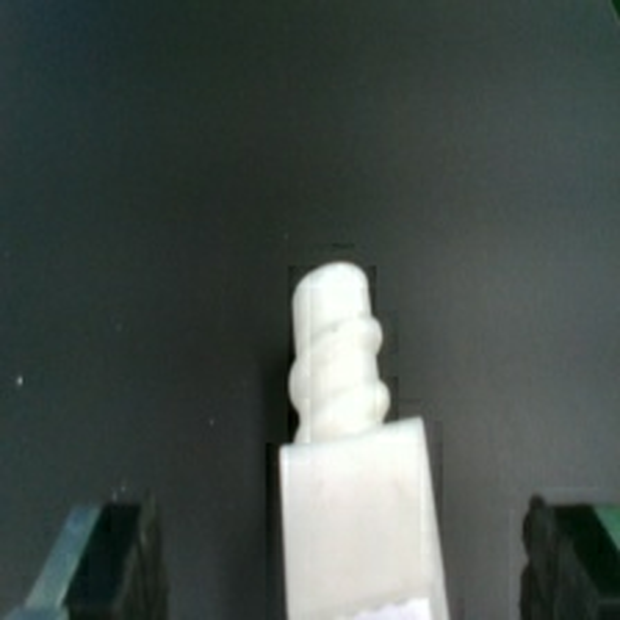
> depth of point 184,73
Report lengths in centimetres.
15.2 cm
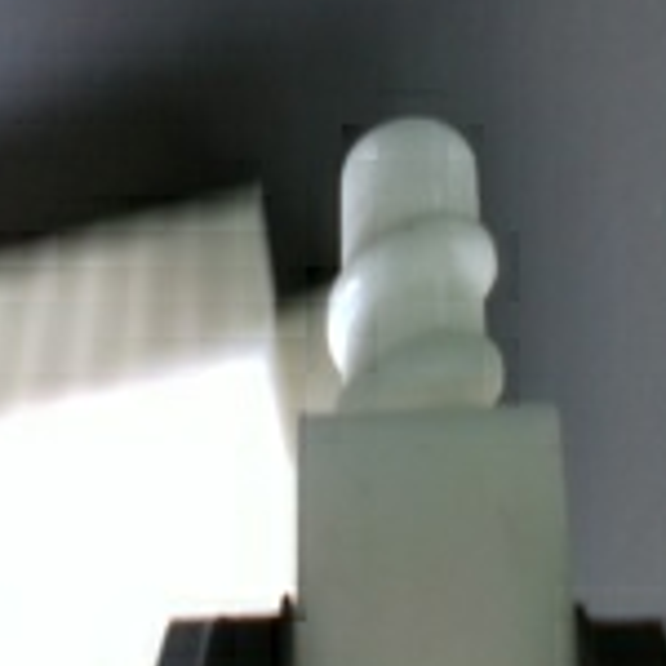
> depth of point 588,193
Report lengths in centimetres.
17.4 cm
